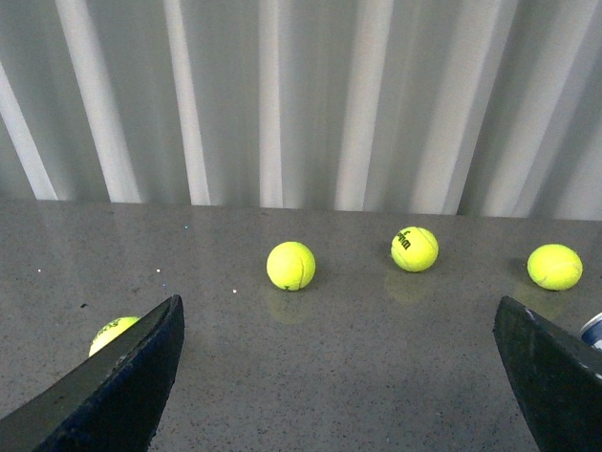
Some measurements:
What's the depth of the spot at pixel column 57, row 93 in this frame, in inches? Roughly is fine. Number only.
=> 27
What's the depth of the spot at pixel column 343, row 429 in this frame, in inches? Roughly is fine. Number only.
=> 14
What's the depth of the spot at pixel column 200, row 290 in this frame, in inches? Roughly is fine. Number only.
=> 21
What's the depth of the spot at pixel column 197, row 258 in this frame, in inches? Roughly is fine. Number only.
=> 23
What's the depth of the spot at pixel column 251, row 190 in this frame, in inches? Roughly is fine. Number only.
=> 29
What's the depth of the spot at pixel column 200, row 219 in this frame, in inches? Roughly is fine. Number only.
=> 28
